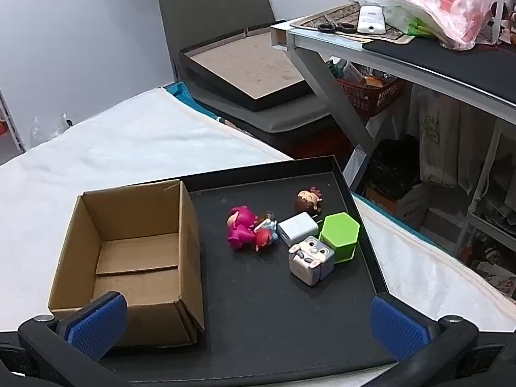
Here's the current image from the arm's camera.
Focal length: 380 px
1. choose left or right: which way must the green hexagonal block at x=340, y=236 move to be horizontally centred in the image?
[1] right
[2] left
2
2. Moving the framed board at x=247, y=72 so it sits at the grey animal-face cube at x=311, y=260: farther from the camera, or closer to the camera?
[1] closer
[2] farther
1
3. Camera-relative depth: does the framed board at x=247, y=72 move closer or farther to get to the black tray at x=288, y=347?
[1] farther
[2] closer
2
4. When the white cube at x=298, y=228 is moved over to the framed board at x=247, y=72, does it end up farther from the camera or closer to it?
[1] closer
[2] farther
2
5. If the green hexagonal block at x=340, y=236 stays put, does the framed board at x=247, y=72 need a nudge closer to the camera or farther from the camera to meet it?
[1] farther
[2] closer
2
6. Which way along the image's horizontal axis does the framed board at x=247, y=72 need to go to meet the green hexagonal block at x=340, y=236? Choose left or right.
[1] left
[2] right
2
